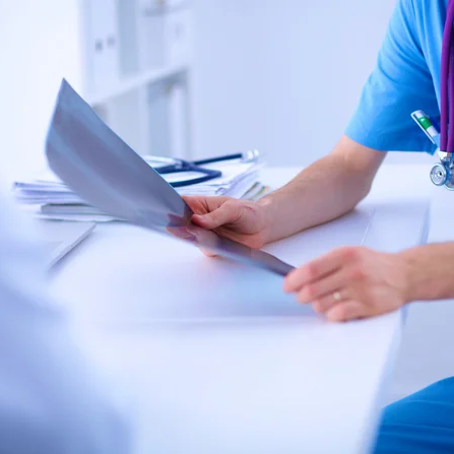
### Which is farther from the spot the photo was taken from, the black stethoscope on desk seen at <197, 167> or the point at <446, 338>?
The point at <446, 338>.

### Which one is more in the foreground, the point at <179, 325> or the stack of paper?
The point at <179, 325>.

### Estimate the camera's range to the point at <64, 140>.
207 cm.

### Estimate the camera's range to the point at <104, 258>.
240 cm.

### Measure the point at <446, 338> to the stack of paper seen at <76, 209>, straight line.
138 cm.

